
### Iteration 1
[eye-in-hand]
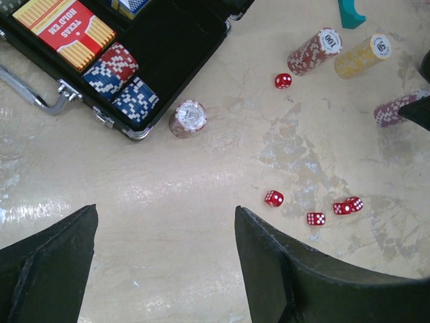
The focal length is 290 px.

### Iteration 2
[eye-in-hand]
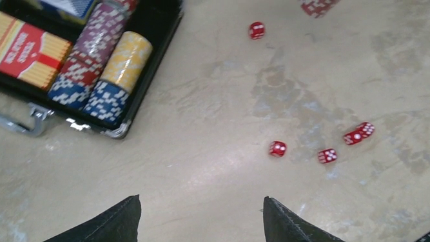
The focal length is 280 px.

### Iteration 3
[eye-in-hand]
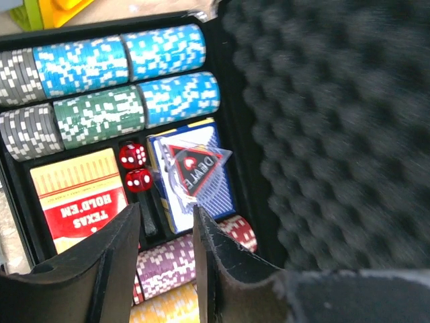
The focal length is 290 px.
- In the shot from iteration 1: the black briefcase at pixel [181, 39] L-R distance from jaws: 1.0cm right.
